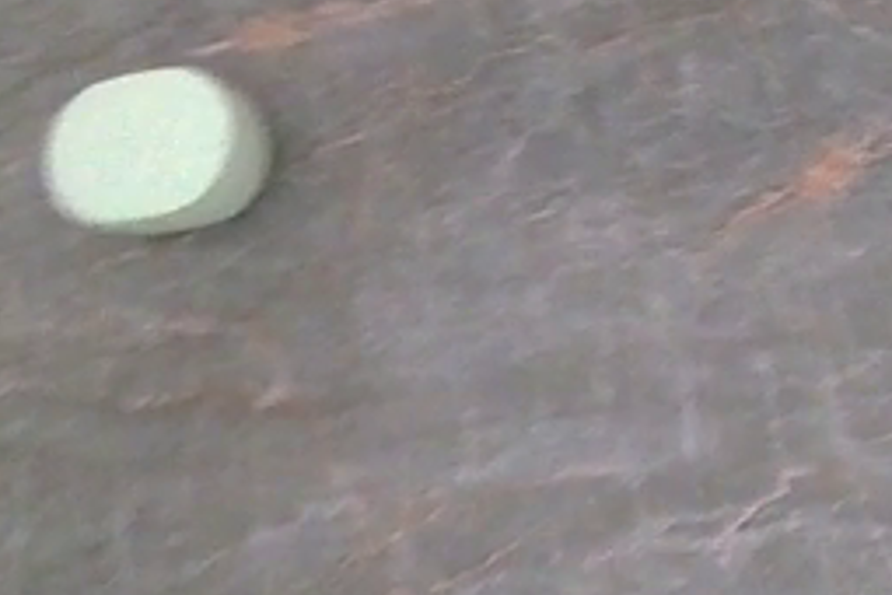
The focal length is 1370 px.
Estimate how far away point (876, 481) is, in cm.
31.6
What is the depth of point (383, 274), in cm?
36.3
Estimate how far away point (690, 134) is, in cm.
33.8
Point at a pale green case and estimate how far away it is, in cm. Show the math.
Pixel: (155, 148)
Endpoints: (44, 171), (272, 133)
Size in pixels = √((272 − 44)² + (171 − 133)²) = 231 px
Actual size ≈ 6.4 cm
Distance from the camera = focal length × actual size ÷ size in pixels = 1370 × 6.4 ÷ 231 = 38.0 cm
